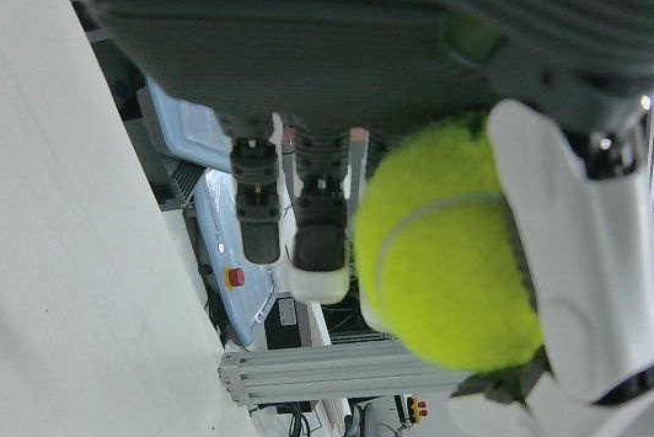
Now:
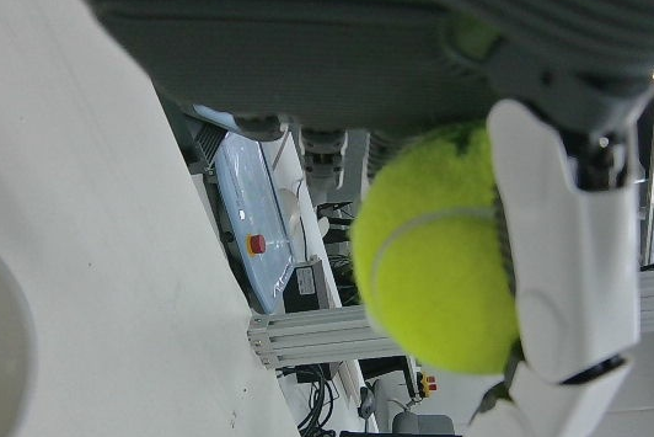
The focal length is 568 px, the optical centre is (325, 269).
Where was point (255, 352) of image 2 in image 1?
[225, 389]
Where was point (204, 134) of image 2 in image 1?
[181, 172]
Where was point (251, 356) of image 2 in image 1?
[221, 394]
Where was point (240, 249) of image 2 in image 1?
[218, 281]
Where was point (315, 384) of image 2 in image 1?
[294, 417]
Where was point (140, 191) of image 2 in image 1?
[106, 234]
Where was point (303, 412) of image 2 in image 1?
out of view
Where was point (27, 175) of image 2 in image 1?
out of view
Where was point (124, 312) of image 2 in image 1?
[82, 356]
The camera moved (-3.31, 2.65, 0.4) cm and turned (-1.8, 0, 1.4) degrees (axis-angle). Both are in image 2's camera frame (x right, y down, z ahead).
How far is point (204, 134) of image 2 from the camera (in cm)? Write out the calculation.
Match in image 1: (181, 172)
Lens distortion: small
Corrected for the turn = (181, 172) rotated by (1.8, 0, -1.4) degrees = (178, 157)
Shift in x = 178 - 204 = -26 px
Pixels from centre = 178 - 325 = -147 px
Depth = (focal length · move right - pixels from centre · move ahead) / shift = (568 · (-3.31) - (-147) · 0.4) / (-26) = (-1880.08 - (-58.8)) / (-26) = -1821.28 / (-26) = 70.0 cm
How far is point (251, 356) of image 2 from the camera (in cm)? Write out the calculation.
Match in image 1: (221, 394)
Lens distortion: small
Corrected for the turn = (221, 394) rotated by (1.8, 0, -1.4) degrees = (225, 378)
Shift in x = 225 - 251 = -26 px
Pixels from centre = 225 - 325 = -100 px
Depth = (focal length · move right - pixels from centre · move ahead) / shift = (568 · (-3.31) - (-100) · 0.4) / (-26) = (-1880.08 - (-40)) / (-26) = -1840.08 / (-26) = 70.8 cm
